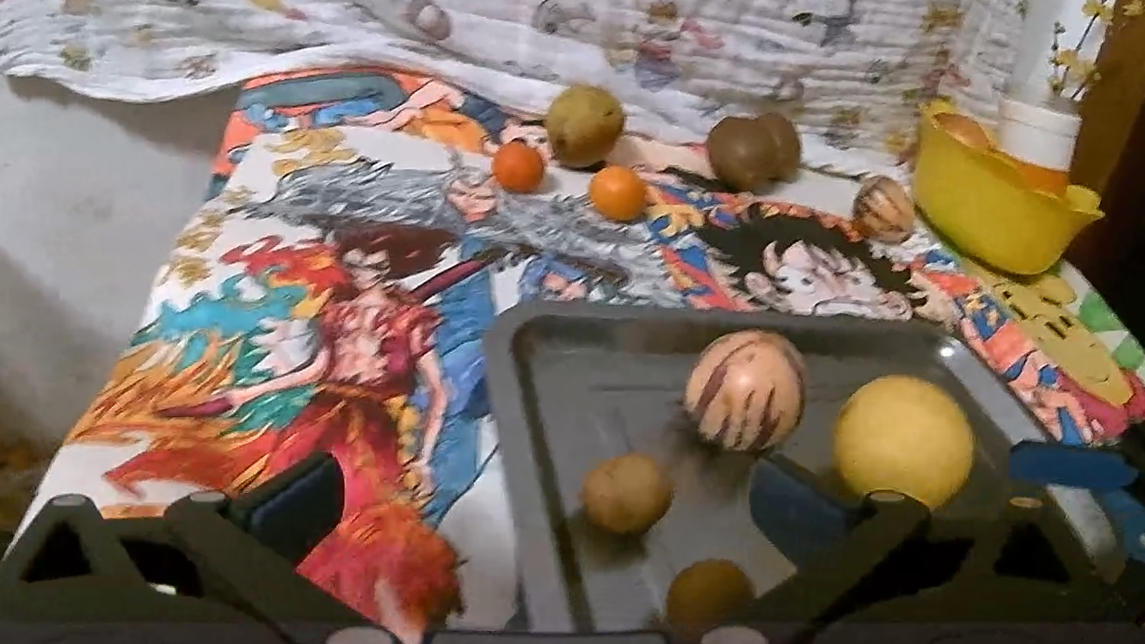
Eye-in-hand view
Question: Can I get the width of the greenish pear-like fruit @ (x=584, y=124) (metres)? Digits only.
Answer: 0.052

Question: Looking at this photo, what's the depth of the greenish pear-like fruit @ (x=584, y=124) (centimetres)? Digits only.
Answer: 41.9

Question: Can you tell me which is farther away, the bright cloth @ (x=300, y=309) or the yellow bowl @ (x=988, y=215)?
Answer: yellow bowl

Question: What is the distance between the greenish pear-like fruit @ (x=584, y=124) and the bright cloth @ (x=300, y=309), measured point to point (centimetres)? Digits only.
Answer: 24.4

